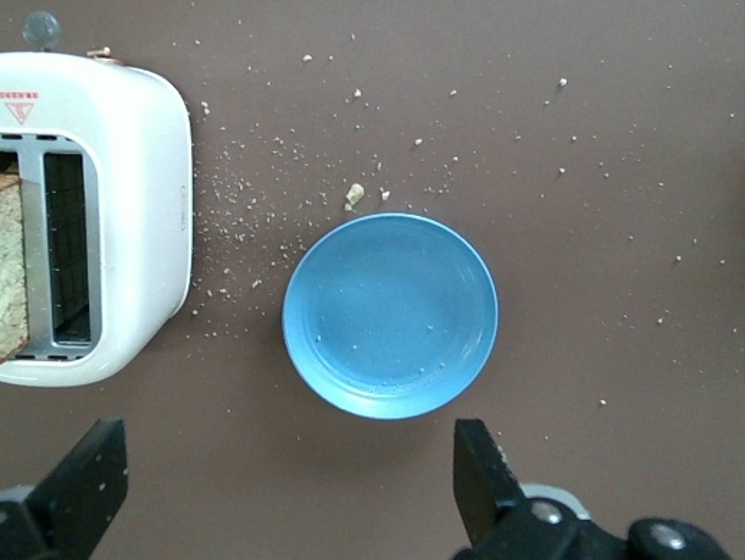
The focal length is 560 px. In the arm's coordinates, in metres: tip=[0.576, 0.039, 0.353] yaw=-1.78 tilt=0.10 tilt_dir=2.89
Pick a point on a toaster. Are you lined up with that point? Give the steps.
Toaster: at (137, 216)
Where the gripper would land: (317, 214)
Error right in the picture ≈ -0.116 m
Error up in the picture ≈ 0.027 m
Picture right, in the arm's axes = (cos(yaw), sin(yaw)) = (cos(-1.78), sin(-1.78)) = (-0.208, -0.978)
Picture up, in the arm's axes = (-sin(yaw), cos(yaw)) = (0.978, -0.208)
Move = error right × picture right + error up × picture up = -0.116 × (-0.208, -0.978) + 0.027 × (0.978, -0.208) = (0.051, 0.108) m
New position = tip + move = (0.576, 0.039) + (0.051, 0.108) = (0.627, 0.147) m
Length of the move = √(0.051² + 0.108²) = 0.119 m
Lined up (within 0.02 m)? 0.119 ≥ 0.02, so no
